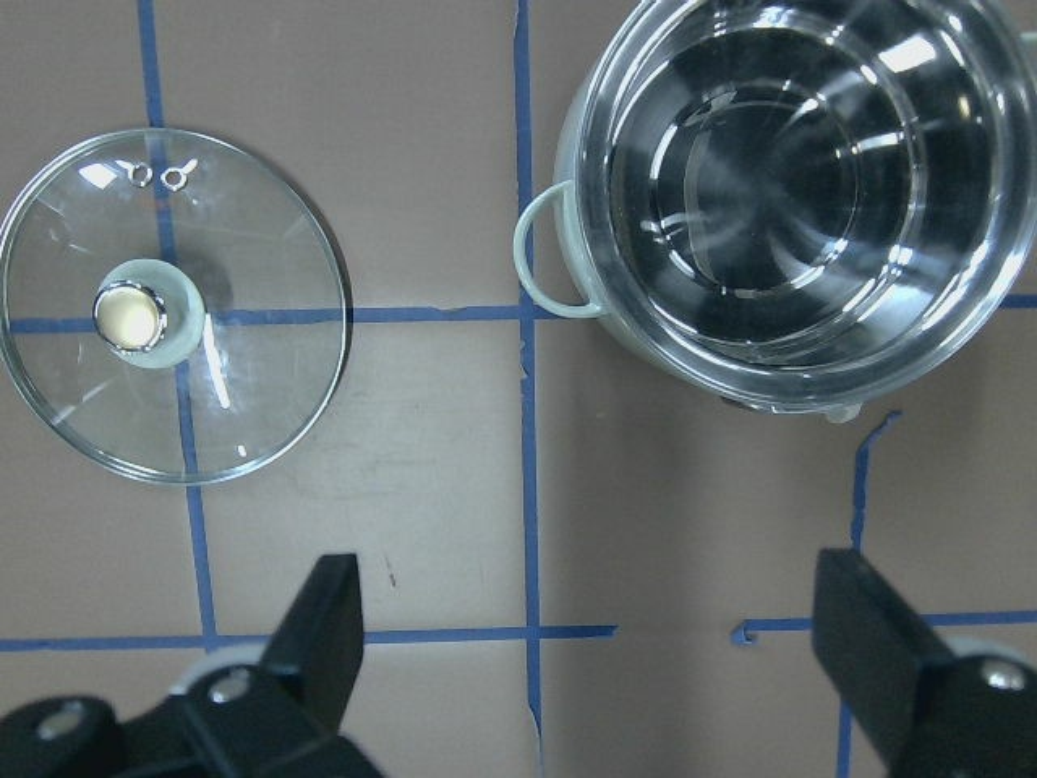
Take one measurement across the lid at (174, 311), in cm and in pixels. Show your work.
Physical size ≈ 23.8 cm
Edge pixels: (174, 130), (174, 482)
Size in the image = 482 - 130 = 352 px
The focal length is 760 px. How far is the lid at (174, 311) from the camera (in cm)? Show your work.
Depth = focal length × physical size / size in the image = 760 × 23.8 / 352 = 51.4 cm
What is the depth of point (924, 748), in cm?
8.0
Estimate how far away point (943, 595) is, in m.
0.562
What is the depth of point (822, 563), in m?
0.142
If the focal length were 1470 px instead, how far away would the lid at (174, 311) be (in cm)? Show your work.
Depth = focal length × physical size / size in the image = 1470 × 23.8 / 352 = 99.4 cm
